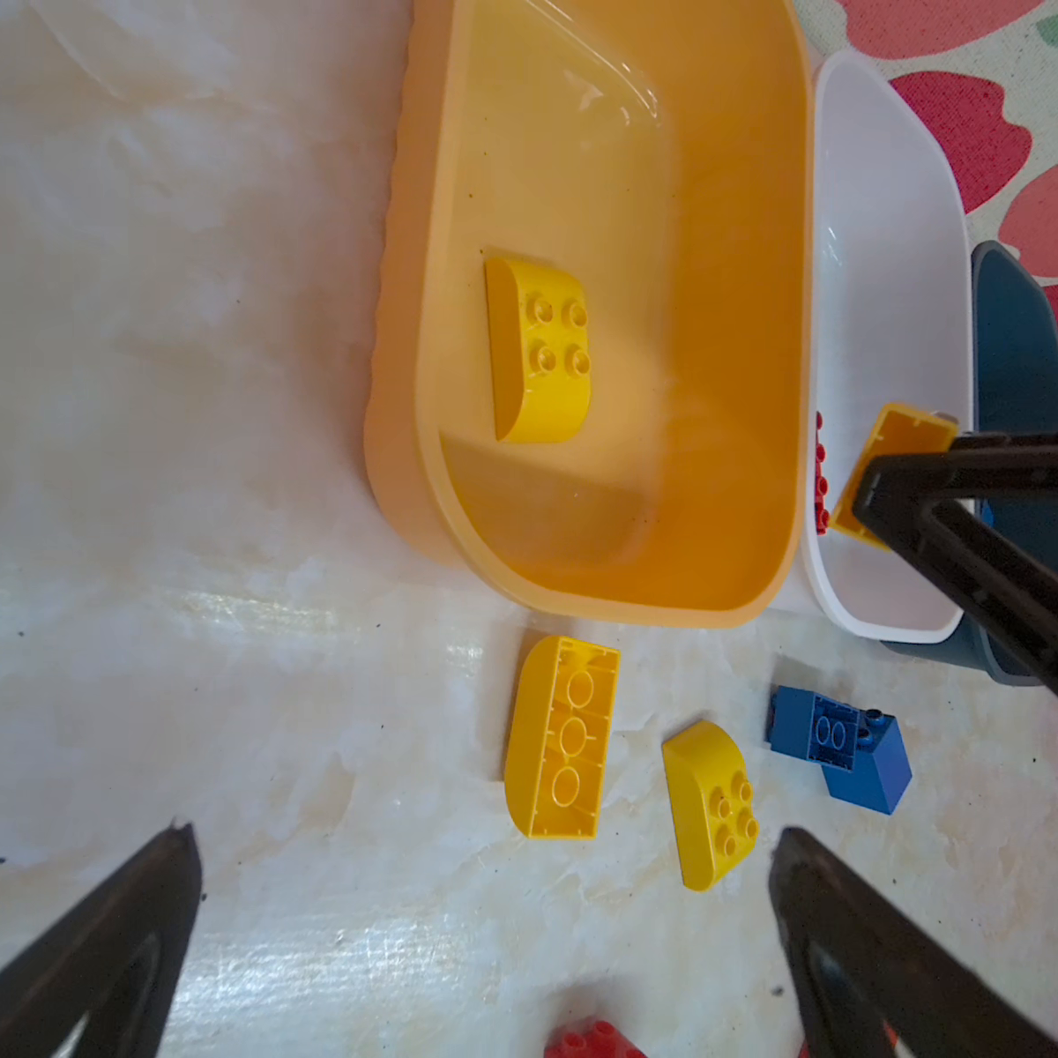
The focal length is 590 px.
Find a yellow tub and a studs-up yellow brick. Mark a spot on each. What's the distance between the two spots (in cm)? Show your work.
Yellow tub: pixel (604, 134), depth ~ 26.2 cm
Studs-up yellow brick: pixel (539, 310), depth ~ 21.0 cm
Gap in the image plane ~ 9.6 cm
Depth gap = 26.2 - 21.0 = 5.2 cm
Distance = sqrt(gap in the image plane**2 + depth gap**2) = sqrt(9.6**2 + 5.2**2) = 10.9 cm
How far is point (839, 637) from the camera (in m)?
0.362
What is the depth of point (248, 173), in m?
0.182
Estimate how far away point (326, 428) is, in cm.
19.1
